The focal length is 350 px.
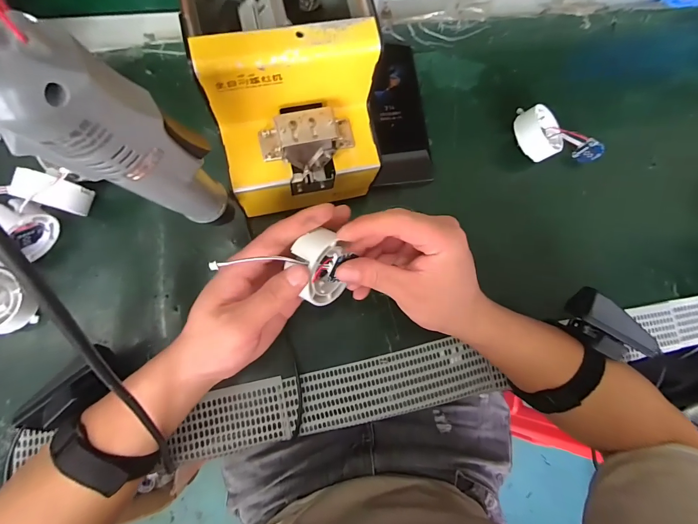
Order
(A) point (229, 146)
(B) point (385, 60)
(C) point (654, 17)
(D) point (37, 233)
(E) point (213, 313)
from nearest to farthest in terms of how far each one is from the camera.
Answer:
(E) point (213, 313)
(A) point (229, 146)
(D) point (37, 233)
(B) point (385, 60)
(C) point (654, 17)

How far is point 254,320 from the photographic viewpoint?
228 mm

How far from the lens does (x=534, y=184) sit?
0.402 metres

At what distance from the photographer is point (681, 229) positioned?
0.416 metres

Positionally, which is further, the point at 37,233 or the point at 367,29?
the point at 37,233

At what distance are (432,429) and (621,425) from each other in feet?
0.829

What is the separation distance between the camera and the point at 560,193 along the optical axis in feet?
1.334

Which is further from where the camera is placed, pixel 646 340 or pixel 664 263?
pixel 664 263

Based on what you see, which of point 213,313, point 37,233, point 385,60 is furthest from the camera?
point 385,60

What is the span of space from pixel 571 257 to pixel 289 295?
335mm

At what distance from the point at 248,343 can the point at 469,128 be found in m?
0.328

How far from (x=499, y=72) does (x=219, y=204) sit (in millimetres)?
364

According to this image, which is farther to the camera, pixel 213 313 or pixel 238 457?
pixel 238 457

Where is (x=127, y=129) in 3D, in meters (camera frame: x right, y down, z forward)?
(-0.085, -0.051, 0.136)

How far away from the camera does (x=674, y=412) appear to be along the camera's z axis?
301 millimetres

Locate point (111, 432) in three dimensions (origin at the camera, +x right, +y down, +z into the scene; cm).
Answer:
(-16.7, 12.0, 24.8)

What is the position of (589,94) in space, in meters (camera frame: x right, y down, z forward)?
(0.290, -0.202, 0.425)

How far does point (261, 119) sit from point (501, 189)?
0.895 feet

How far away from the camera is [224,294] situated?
0.237m

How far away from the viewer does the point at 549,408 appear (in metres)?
0.309

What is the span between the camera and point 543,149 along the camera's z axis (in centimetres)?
37.0

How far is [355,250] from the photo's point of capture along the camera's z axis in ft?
0.825

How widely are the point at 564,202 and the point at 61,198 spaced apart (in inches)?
19.70
